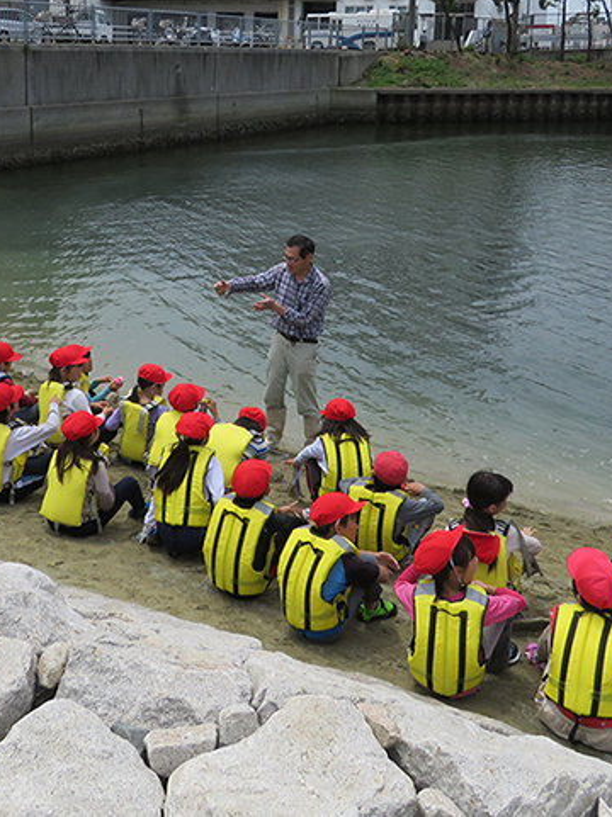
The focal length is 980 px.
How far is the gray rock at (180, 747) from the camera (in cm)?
387.5
